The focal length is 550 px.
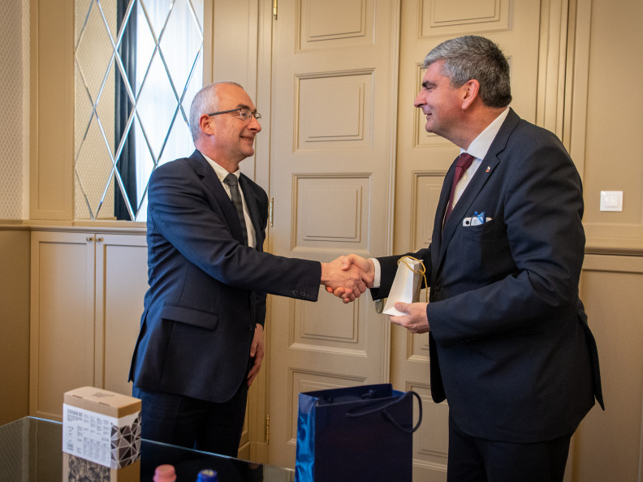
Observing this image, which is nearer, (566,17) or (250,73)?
(566,17)

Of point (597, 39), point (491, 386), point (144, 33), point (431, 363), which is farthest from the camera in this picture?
point (144, 33)

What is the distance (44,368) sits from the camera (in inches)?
120

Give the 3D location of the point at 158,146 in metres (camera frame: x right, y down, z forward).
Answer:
(-0.88, -0.51, 3.02)

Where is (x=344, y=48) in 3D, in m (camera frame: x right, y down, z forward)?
(0.11, -0.87, 2.48)

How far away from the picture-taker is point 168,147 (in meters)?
2.99

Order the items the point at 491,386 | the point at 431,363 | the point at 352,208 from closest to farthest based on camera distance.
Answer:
the point at 491,386 → the point at 431,363 → the point at 352,208

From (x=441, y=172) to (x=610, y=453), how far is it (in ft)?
4.16

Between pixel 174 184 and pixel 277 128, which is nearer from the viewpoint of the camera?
pixel 174 184

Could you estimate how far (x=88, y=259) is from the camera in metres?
2.92

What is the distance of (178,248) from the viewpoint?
61.8 inches

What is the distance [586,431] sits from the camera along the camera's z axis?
6.68ft

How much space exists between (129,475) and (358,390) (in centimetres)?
41

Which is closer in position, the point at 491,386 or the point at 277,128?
the point at 491,386

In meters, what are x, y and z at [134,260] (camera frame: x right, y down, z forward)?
(-0.94, 0.10, 2.81)

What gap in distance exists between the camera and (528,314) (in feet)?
3.73

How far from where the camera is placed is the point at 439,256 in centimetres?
137

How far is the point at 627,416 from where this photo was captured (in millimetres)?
1983

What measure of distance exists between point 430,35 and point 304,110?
65cm

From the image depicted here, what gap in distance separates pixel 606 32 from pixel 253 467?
1.97 metres

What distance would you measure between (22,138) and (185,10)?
3.89 ft

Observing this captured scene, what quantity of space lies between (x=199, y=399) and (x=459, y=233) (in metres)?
0.87

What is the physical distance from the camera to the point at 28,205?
3210mm
